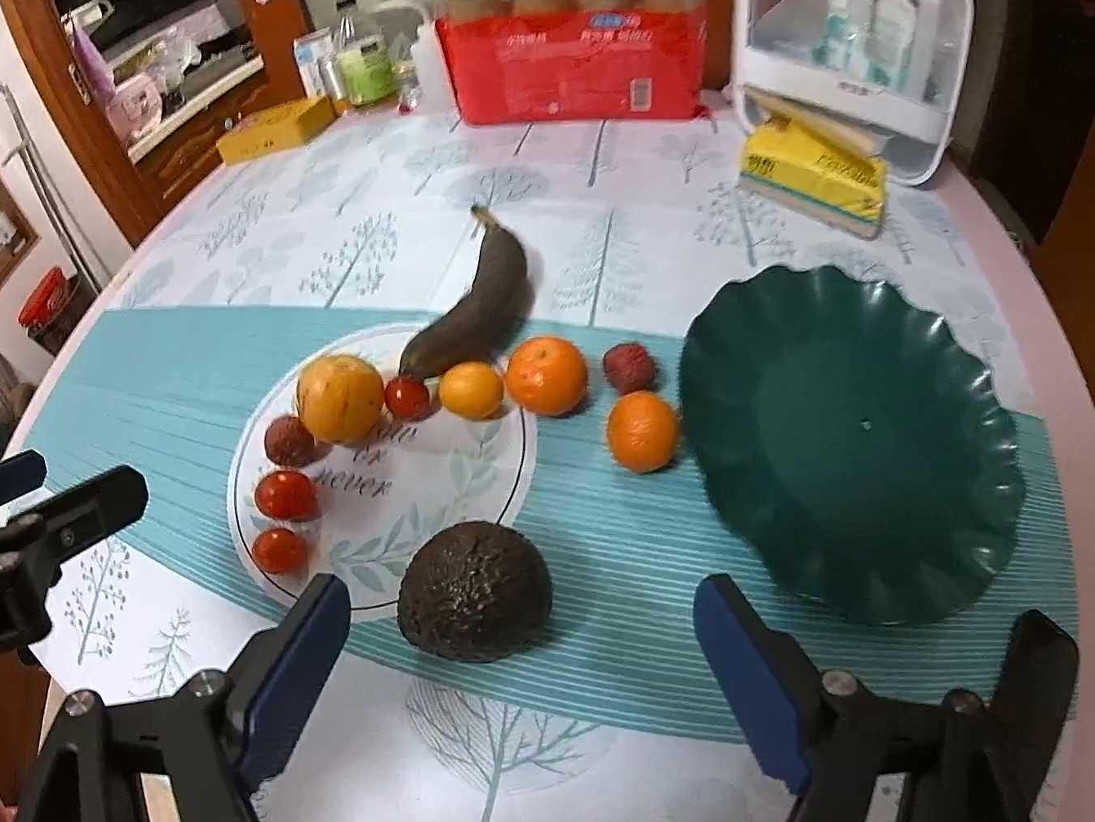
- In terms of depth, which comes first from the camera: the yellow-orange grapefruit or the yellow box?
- the yellow-orange grapefruit
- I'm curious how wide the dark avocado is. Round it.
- 0.06 meters
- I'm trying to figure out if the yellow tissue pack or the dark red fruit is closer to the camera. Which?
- The dark red fruit is closer to the camera.
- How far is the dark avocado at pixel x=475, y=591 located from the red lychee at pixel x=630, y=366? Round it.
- About 0.15 meters, straight-line.
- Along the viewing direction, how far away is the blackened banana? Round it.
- 0.29 meters.
